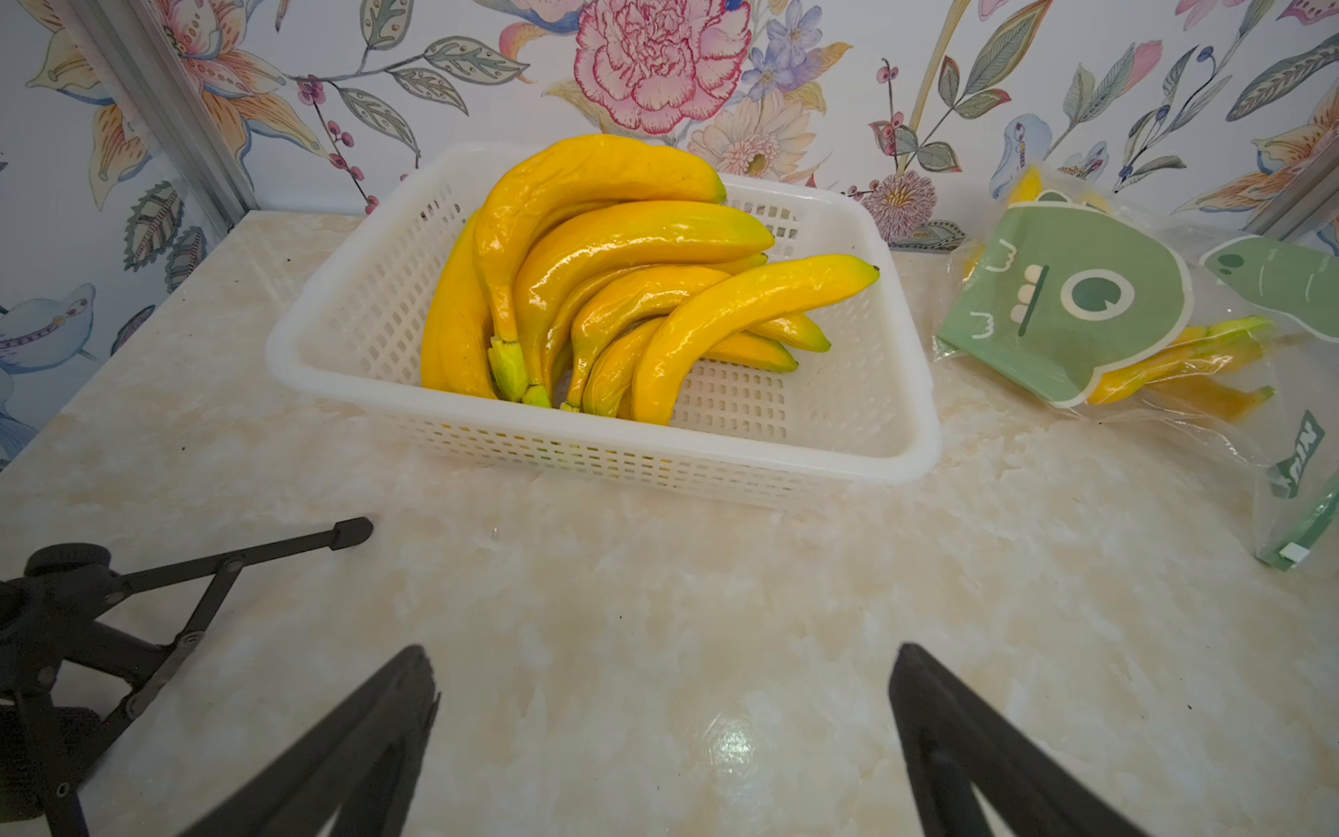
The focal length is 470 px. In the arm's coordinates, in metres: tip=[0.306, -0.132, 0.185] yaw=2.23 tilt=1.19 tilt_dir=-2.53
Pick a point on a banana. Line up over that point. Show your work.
Banana: pixel (811, 283)
Where the gripper would land: (625, 775)
Gap right in the picture ≈ 0.101 m
Gap up in the picture ≈ 0.225 m
Picture right, in the arm's axes = (cos(yaw), sin(yaw)) = (cos(2.23), sin(2.23)) = (-0.612, 0.790)
Picture up, in the arm's axes = (-sin(yaw), cos(yaw)) = (-0.790, -0.612)
Move = gap right · picture right + gap up · picture up = 0.101 · (-0.612, 0.790) + 0.225 · (-0.790, -0.612) = (-0.240, -0.058) m
Target = tip + move = (0.306, -0.132) + (-0.240, -0.058) = (0.066, -0.190) m
Distance to move = √((-0.240)² + (-0.058)²) = 0.247 m
Lined up already (within 0.02 m)? 0.247 ≥ 0.02, so no
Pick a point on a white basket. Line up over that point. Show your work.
White basket: pixel (806, 423)
Where the gripper would land: (625, 775)
Gap right in the picture ≈ 0.125 m
Gap up in the picture ≈ 0.200 m
Picture right, in the arm's axes = (cos(yaw), sin(yaw)) = (cos(2.23), sin(2.23)) = (-0.612, 0.790)
Picture up, in the arm's axes = (-sin(yaw), cos(yaw)) = (-0.790, -0.612)
Move = gap right · picture right + gap up · picture up = 0.125 · (-0.612, 0.790) + 0.200 · (-0.790, -0.612) = (-0.235, -0.024) m
Target = tip + move = (0.306, -0.132) + (-0.235, -0.024) = (0.071, -0.156) m
Distance to move = √((-0.235)² + (-0.024)²) = 0.236 m
Lined up already (within 0.02 m)? 0.236 ≥ 0.02, so no
